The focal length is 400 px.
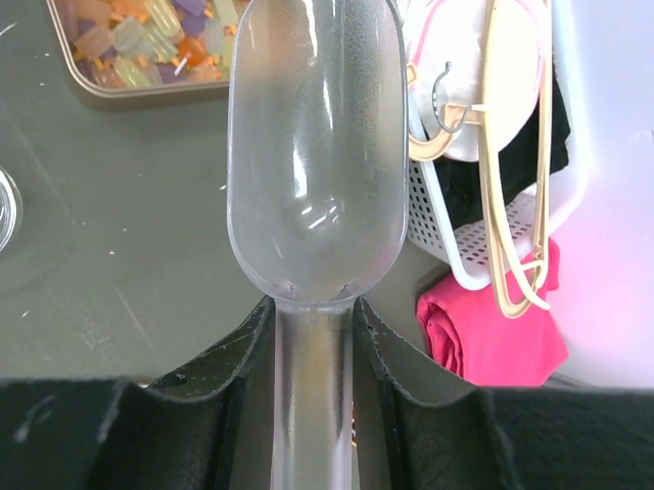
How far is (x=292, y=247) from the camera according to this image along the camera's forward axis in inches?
4.90

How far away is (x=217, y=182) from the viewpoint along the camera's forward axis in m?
0.356

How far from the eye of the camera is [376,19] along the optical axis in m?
0.127

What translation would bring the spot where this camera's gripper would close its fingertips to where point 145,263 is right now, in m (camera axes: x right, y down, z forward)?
(-0.147, -0.007, 0.182)

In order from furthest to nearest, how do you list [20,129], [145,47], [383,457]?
[145,47]
[20,129]
[383,457]

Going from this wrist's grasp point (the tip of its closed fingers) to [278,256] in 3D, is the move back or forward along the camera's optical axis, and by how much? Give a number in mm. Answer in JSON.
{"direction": "back", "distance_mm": 24}

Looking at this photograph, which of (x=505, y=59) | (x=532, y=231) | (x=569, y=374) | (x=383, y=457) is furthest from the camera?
(x=569, y=374)

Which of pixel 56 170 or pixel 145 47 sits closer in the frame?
pixel 56 170

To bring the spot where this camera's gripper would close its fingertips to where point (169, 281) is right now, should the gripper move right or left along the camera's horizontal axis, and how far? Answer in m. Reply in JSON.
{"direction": "left", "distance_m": 0.132}

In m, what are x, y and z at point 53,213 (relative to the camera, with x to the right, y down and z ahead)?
(-0.202, -0.026, 0.293)

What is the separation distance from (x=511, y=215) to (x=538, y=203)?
0.066m

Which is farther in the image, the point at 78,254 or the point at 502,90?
the point at 502,90

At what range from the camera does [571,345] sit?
2.129 ft

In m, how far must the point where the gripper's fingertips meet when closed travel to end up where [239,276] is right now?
0.240

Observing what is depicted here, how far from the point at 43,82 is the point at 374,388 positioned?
1.082 ft

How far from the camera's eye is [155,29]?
315mm

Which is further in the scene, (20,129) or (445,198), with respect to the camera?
(445,198)

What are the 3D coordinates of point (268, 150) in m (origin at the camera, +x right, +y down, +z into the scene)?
(-0.018, -0.030, 0.124)

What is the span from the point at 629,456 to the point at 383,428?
1.31 inches

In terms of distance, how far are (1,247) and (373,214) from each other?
11.08 inches

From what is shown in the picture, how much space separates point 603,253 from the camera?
0.536m

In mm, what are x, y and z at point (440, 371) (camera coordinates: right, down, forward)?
(23, 25, 82)

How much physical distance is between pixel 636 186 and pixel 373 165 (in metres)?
0.489

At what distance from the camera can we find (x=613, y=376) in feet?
2.008

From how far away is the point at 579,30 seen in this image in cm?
43.8

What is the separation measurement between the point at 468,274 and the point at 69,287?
35.2 cm

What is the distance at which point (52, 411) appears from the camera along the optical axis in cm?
3.2
